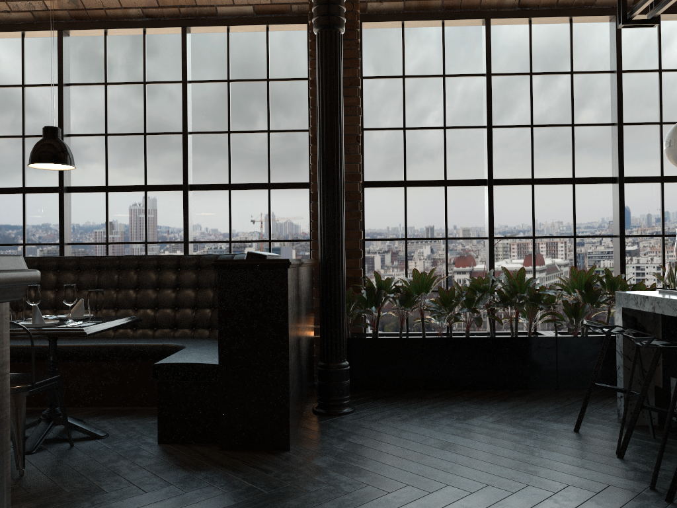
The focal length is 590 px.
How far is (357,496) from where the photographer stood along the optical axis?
283cm

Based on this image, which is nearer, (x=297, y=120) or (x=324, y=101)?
(x=324, y=101)

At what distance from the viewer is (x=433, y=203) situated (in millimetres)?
5682

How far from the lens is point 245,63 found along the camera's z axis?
5.76 m

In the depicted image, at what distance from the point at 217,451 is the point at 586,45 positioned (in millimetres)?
4936

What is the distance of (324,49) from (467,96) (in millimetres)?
1862

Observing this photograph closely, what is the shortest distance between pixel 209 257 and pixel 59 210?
1.75 meters

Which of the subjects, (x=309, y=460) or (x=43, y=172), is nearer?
(x=309, y=460)

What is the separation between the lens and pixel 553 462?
327cm

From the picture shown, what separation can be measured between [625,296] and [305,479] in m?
2.44

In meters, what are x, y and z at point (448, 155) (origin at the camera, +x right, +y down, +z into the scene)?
(1.07, -0.96, 5.68)

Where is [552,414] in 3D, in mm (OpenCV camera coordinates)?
(1556, 1166, 4266)

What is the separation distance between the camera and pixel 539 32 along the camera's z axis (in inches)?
223

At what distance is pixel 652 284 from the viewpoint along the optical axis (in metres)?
5.31

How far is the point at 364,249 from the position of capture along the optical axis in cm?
562

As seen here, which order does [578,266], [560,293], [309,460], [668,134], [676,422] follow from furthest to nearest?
[578,266] → [560,293] → [668,134] → [309,460] → [676,422]

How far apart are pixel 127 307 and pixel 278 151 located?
2032mm

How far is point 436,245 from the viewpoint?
5674 millimetres

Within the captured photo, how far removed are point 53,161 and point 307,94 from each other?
268 centimetres

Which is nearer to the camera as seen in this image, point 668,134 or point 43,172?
point 668,134

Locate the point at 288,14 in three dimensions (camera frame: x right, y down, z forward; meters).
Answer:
(-0.48, -2.33, 5.69)

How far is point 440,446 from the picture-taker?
11.7 feet

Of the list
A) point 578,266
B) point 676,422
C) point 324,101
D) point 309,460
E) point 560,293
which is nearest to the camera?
point 676,422
